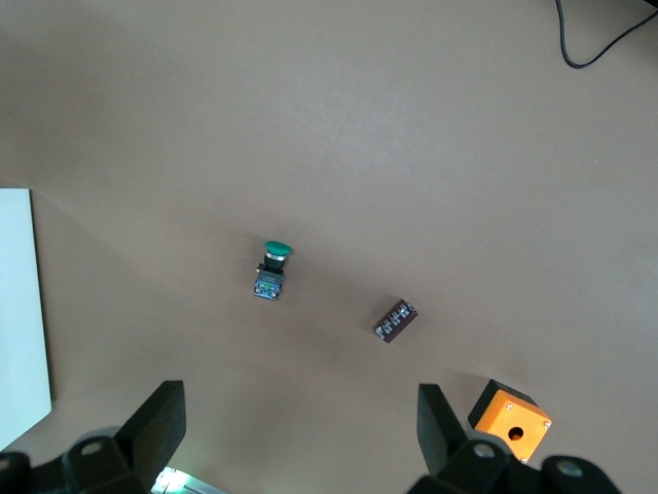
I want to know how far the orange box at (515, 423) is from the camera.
approx. 0.541 meters

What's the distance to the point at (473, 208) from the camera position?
approx. 0.558 meters

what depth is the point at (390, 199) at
approx. 0.561 meters

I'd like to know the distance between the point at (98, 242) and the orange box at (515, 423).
approx. 0.651 meters

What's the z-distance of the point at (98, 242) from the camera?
approx. 0.589 meters

